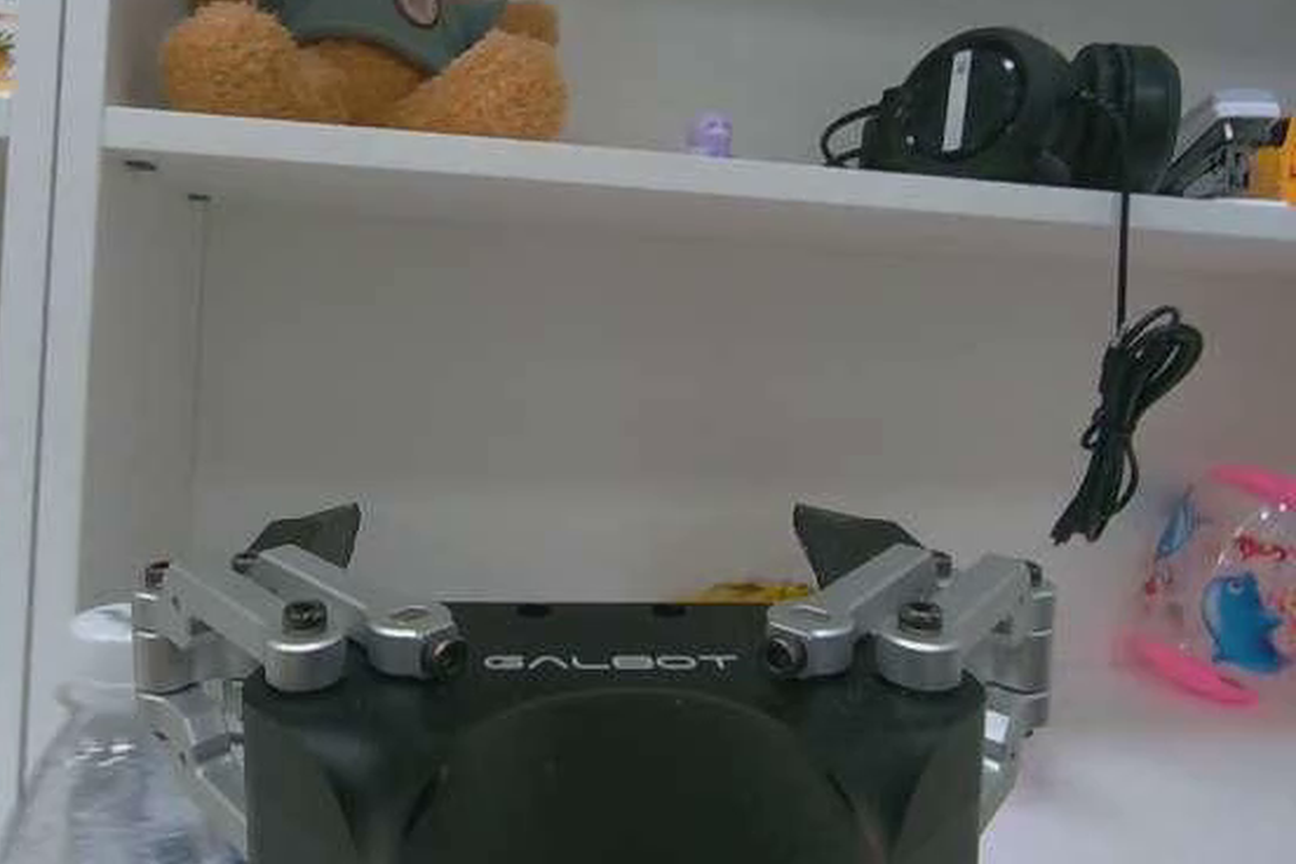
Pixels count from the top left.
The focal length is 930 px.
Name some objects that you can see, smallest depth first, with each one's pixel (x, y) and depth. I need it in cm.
- black headphones: [987, 104]; 50.9 cm
- small purple toy: [710, 135]; 53.3 cm

